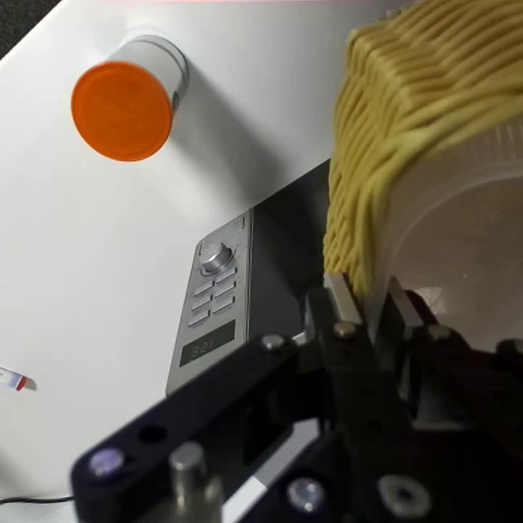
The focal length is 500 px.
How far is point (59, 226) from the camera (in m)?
0.586
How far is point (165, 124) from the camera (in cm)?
38.2
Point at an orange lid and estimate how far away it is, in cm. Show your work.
Pixel: (121, 106)
Endpoints: (72, 111), (171, 111)
Size in the image = 171 − 72 = 99 px
Physical size ≈ 7.6 cm
Distance = focal length × physical size ÷ size in the image = 500 × 7.6 ÷ 99 = 38.4 cm
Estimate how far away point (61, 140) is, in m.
0.529
